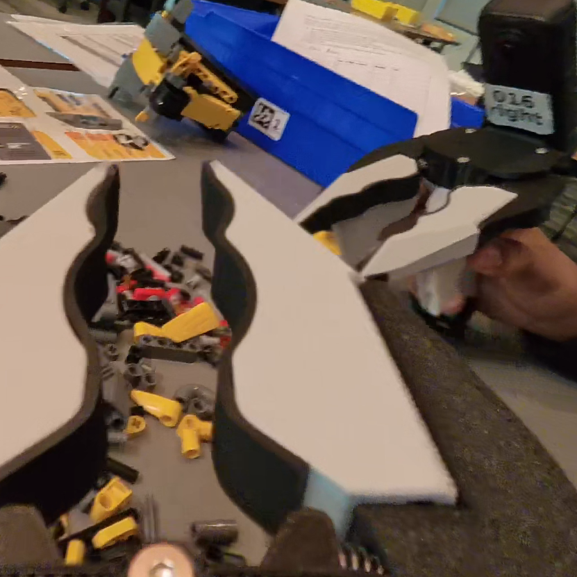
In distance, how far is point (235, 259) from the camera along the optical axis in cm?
10.1

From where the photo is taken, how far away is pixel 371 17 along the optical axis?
160.82 inches

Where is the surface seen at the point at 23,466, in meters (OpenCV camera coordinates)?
(-0.031, 0.021, 0.063)

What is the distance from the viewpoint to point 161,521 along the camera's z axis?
20.3 centimetres

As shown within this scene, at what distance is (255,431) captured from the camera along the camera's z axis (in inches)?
2.88

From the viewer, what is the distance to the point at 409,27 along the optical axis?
435.3cm

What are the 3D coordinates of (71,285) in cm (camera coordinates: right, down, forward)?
(-3.7, -0.1, 8.8)

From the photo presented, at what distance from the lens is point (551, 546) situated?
0.069 metres

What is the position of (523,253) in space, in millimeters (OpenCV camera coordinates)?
(127, -24, 355)

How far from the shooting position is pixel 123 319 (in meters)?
0.266

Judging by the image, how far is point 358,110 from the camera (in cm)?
50.6

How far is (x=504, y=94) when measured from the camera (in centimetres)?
34.7
